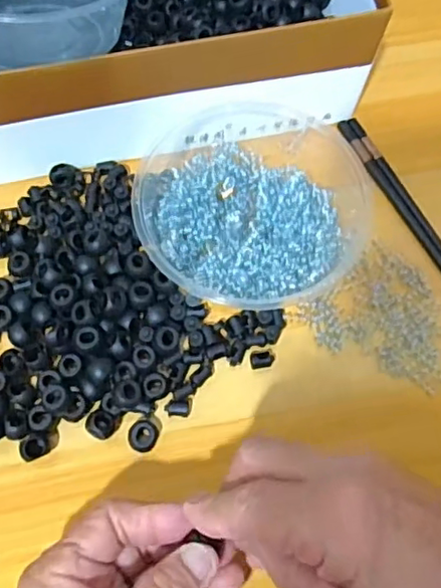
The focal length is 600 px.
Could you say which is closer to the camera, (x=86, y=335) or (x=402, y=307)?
(x=86, y=335)

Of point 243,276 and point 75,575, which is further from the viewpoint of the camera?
point 243,276

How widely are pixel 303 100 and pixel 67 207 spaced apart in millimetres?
189

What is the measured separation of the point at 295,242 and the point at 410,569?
8.04 inches

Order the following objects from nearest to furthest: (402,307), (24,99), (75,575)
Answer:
(75,575) → (24,99) → (402,307)

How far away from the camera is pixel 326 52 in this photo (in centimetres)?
39.1

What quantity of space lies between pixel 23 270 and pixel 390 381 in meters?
0.246

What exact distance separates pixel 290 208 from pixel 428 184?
113 mm

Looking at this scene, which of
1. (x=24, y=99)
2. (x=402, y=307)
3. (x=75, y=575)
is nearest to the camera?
(x=75, y=575)

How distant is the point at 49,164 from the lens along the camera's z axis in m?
0.420

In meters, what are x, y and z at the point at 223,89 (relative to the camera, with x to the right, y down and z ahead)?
(0.002, -0.145, 0.418)

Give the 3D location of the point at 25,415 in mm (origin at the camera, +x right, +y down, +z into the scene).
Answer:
(-115, 71, 359)

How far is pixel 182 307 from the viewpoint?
1.283 ft

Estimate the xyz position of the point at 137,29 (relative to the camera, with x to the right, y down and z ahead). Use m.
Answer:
(-0.066, -0.209, 0.457)

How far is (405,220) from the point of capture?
431 mm

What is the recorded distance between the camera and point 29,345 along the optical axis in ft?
1.230

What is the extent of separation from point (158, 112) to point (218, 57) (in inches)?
2.42

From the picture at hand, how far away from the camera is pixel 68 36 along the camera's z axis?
0.408 metres

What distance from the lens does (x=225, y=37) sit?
38.4cm

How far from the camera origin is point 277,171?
416mm

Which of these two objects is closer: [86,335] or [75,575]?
[75,575]

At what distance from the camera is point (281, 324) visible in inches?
15.46

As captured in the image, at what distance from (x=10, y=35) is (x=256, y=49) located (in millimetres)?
169
